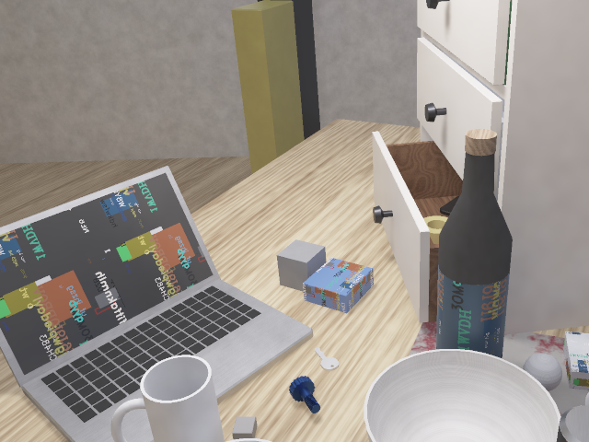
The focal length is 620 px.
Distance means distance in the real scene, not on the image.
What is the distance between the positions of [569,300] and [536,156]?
0.696 ft

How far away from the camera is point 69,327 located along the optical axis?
2.667 ft

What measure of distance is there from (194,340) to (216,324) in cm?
4.1

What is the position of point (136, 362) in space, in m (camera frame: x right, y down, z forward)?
(-0.198, 0.178, 0.788)

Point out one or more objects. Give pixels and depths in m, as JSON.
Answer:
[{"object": "cube", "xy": [299, 262], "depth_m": 0.897}, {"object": "key", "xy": [327, 361], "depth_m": 0.768}]

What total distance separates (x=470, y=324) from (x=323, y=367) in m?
0.20

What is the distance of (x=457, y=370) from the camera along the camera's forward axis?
0.66 metres

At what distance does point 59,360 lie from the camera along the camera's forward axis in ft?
2.62

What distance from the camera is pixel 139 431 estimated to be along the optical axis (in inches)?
26.86

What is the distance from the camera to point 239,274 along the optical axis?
97.7cm

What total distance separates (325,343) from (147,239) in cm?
29.7

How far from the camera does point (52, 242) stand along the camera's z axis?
2.694 ft

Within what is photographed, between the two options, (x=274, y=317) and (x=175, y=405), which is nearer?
(x=175, y=405)

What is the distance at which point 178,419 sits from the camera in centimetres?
58.7

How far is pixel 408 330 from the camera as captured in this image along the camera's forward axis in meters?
0.81

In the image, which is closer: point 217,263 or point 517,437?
point 517,437

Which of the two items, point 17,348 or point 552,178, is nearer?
point 552,178

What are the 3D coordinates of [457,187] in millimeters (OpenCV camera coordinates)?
(300, -62, 1116)
